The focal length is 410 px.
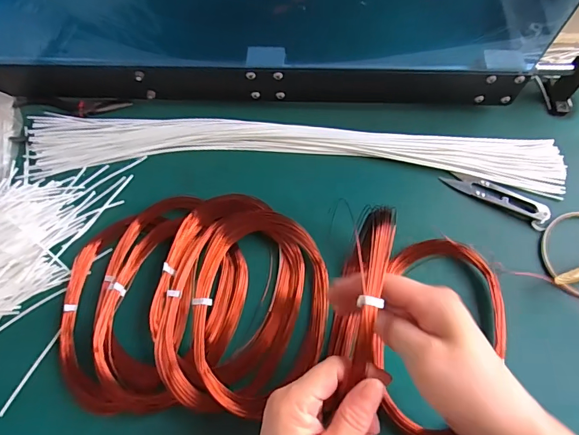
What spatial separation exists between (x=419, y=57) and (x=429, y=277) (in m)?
0.251

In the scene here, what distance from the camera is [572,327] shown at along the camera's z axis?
1.088ft

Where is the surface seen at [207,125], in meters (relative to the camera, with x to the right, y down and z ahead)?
(-0.083, -0.095, 0.420)

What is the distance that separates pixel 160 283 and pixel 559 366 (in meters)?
0.346

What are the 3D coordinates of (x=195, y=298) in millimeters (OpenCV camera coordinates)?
(-78, 67, 344)

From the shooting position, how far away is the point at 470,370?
0.723 ft

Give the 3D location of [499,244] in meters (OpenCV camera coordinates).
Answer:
(0.198, 0.025, 0.372)

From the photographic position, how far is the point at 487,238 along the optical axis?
1.236 ft

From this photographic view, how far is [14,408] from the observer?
34.8 cm

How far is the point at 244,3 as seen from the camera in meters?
0.495

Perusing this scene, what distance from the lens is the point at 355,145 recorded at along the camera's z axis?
41.9 centimetres

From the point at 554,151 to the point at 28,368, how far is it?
528 mm

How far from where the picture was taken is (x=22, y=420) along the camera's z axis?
34.5cm

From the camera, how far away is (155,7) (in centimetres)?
49.1

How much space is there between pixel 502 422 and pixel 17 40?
1.984ft

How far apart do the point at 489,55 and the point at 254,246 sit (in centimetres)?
28.7

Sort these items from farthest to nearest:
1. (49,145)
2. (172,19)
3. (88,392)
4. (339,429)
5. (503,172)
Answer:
(172,19)
(49,145)
(503,172)
(88,392)
(339,429)

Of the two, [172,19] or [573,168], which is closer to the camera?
[573,168]

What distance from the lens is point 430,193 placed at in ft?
1.309

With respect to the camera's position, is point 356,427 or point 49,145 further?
point 49,145

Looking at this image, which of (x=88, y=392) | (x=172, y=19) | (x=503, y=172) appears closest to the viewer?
(x=88, y=392)

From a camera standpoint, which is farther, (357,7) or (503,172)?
(357,7)

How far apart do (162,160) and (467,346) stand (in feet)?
1.083
